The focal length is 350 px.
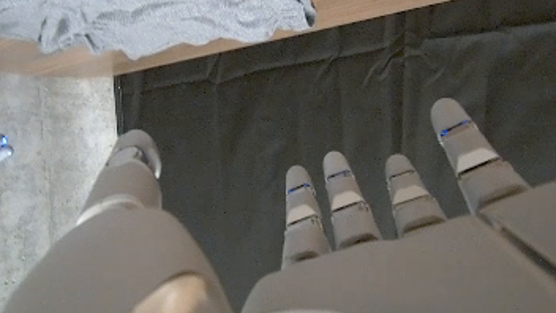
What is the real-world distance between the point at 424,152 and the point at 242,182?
1.171ft

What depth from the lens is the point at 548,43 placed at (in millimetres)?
464

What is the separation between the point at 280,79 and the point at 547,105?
400mm

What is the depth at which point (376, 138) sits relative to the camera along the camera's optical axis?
0.58m

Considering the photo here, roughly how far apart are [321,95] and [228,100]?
0.22m

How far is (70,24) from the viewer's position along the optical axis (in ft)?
1.47

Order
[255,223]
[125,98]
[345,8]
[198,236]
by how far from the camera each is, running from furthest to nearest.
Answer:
[125,98], [198,236], [255,223], [345,8]

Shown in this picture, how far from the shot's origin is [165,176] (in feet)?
2.87

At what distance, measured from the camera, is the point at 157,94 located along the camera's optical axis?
869 millimetres

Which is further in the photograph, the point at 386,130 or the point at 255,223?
the point at 255,223

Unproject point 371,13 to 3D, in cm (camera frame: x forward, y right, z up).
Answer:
(54.4, 14.0, 19.9)

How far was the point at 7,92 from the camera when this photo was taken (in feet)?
2.71

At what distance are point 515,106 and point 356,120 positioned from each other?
0.703 ft

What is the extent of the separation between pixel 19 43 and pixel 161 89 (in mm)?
321

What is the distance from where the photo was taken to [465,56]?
510 millimetres

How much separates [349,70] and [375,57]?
44 mm

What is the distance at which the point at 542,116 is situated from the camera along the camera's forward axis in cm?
47.1

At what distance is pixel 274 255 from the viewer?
70.5cm

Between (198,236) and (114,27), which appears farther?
(198,236)

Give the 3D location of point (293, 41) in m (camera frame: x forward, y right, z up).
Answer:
(0.650, 0.025, 0.193)

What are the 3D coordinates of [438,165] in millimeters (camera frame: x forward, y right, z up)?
(536, 235, -12)

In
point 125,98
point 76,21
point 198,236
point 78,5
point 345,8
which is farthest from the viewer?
point 125,98

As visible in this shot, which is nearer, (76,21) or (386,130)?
(76,21)
